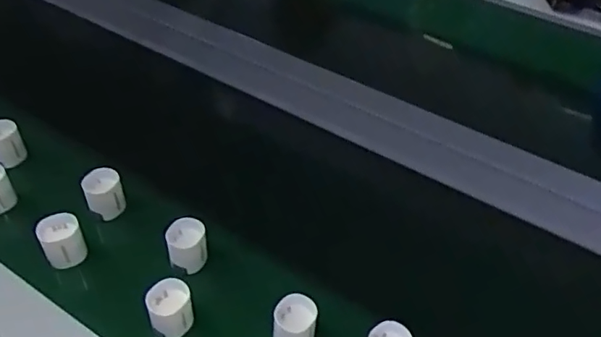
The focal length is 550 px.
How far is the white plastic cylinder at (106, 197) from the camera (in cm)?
47.6
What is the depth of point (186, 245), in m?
0.430
